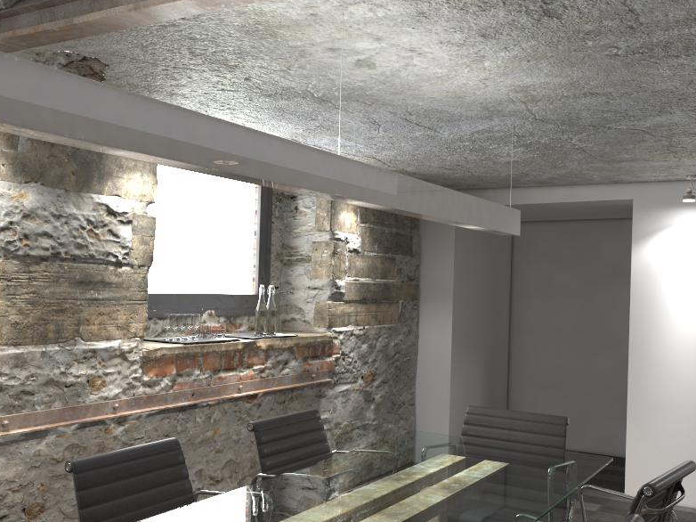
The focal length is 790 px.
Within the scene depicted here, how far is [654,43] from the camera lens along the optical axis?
2.45m

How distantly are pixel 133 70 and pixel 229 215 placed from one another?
1944mm

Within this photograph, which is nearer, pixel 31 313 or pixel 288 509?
pixel 288 509

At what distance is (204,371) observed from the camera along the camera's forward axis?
398 cm

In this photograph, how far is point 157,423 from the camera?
3.69 m

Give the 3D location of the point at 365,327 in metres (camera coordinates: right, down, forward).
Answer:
(0.12, 0.46, 5.47)

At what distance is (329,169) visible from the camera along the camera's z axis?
6.94ft

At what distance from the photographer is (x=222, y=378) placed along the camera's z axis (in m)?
4.10

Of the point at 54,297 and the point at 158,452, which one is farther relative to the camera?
the point at 54,297

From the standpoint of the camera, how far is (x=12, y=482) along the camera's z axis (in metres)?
3.03

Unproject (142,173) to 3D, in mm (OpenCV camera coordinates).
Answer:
(-946, -404, 3619)

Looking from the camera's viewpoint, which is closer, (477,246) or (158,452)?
(158,452)

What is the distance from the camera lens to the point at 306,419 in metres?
3.37

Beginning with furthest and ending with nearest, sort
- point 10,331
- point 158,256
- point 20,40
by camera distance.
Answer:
1. point 158,256
2. point 10,331
3. point 20,40

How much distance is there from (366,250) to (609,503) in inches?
91.5

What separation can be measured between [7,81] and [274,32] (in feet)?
4.22

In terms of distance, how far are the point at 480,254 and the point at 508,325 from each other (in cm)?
99

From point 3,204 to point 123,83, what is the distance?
66 centimetres

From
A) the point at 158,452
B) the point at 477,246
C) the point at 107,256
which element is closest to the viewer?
the point at 158,452

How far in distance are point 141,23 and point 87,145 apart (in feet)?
2.53

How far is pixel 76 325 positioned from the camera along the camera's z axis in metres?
3.28

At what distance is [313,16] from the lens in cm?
227

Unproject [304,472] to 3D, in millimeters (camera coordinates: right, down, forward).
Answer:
(-155, 760, 2815)
